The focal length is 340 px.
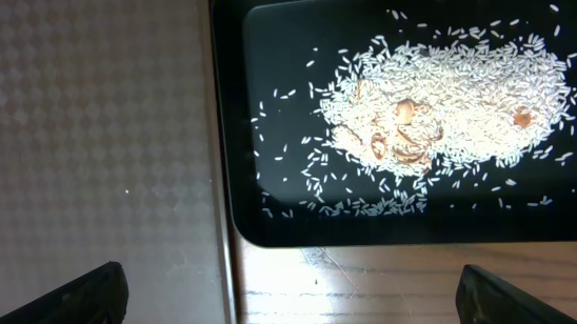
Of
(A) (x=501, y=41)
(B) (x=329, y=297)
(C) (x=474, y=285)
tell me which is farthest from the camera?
(B) (x=329, y=297)

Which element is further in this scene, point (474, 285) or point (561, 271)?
point (561, 271)

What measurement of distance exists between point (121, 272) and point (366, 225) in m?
0.203

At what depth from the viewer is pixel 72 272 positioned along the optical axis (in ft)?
1.037

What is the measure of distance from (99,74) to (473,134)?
299mm

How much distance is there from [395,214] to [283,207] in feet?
0.291

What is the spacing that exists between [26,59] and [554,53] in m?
0.412

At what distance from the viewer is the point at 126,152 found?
29.0 centimetres

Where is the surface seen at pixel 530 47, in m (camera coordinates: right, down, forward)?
(0.168, -0.079, 0.237)

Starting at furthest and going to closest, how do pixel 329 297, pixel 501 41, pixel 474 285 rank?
pixel 329 297
pixel 501 41
pixel 474 285

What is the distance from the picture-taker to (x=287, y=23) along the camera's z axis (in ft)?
0.846

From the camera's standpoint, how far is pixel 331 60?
257 millimetres

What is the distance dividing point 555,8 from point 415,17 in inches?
3.59

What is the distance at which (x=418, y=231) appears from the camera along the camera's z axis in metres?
0.253

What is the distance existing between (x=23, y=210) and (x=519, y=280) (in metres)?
0.433

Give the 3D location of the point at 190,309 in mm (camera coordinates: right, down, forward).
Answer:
(-89, 134, 304)

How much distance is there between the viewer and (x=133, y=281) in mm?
308

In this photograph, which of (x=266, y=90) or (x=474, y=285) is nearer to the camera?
(x=474, y=285)

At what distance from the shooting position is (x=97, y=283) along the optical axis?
0.280 ft

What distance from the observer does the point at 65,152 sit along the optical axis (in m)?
0.299

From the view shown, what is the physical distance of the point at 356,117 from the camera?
0.259 metres

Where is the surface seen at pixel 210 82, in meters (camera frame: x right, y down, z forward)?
(-0.062, -0.063, 0.270)

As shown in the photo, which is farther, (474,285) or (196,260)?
(196,260)
